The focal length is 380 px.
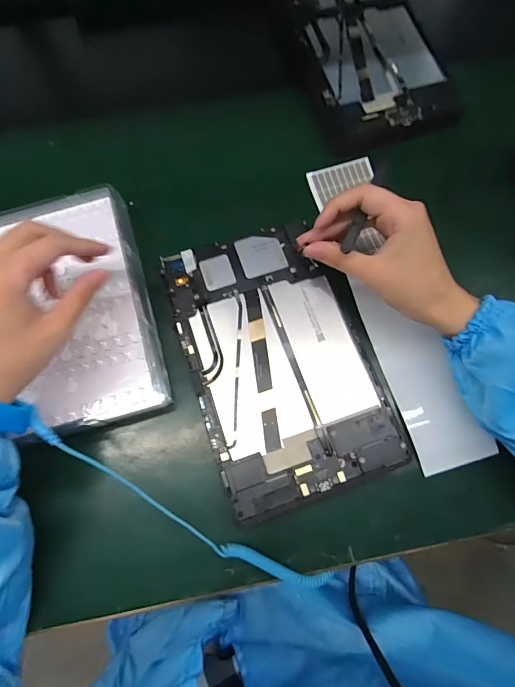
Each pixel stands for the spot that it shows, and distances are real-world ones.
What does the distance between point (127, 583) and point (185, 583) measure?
0.049 meters

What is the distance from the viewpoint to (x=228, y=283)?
353 millimetres

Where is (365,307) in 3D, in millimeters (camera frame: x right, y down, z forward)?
(121, -41, 428)

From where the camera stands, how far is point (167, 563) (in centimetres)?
31.8

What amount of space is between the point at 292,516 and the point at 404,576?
0.231 meters

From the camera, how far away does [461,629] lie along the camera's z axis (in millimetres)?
273

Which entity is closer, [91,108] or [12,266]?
[12,266]

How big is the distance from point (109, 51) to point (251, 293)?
0.447m

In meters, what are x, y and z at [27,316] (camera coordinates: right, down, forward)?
(-0.150, -0.018, 0.250)

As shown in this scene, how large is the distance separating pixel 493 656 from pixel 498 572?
86.7 cm

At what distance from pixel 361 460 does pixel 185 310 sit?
196mm

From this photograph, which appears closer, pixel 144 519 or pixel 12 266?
pixel 12 266

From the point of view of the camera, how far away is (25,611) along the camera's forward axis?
287mm

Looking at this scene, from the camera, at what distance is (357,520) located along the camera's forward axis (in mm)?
313

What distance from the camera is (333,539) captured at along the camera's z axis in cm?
30.8

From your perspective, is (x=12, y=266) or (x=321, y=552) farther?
(x=321, y=552)

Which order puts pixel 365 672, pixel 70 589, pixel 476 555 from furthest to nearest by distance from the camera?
pixel 476 555, pixel 70 589, pixel 365 672

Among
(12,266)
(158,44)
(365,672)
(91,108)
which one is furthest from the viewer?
(91,108)

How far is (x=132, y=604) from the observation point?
306 mm

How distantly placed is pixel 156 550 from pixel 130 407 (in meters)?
0.124

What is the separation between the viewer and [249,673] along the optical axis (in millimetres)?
303

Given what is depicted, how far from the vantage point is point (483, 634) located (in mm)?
262

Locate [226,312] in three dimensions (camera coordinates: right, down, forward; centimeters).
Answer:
(-2.8, -2.8, 34.5)
